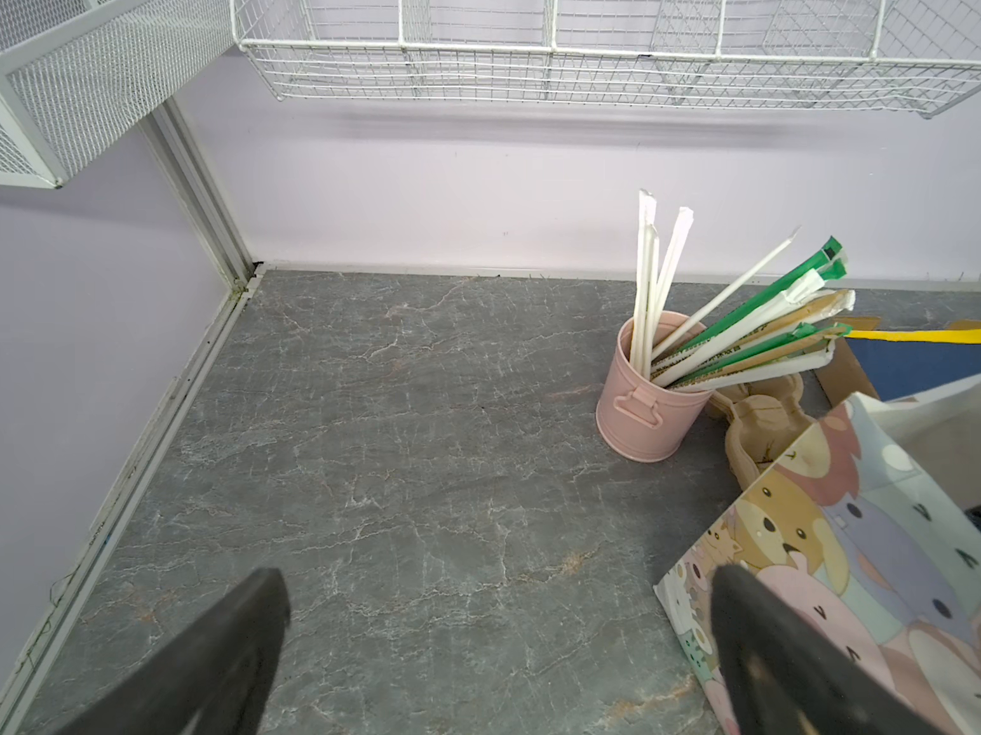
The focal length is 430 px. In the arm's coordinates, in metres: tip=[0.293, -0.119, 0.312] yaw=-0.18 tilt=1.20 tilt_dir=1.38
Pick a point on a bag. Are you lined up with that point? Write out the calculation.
Bag: at (860, 541)
Spot straight below the gripper: (475, 718)
Error right in the picture ≈ 0.163 m
Error up in the picture ≈ 0.039 m
Picture right, in the arm's axes = (cos(yaw), sin(yaw)) = (cos(-0.18), sin(-0.18)) = (0.984, -0.179)
Picture up, in the arm's axes = (-sin(yaw), cos(yaw)) = (0.179, 0.984)
Move = error right · picture right + error up · picture up = 0.163 · (0.984, -0.179) + 0.039 · (0.179, 0.984) = (0.167, 0.009) m
Target = tip + move = (0.293, -0.119) + (0.167, 0.009) = (0.460, -0.110) m
Distance to move = √(0.167² + 0.009²) = 0.167 m
Lined up (within 0.02 m)? 0.167 ≥ 0.02, so no
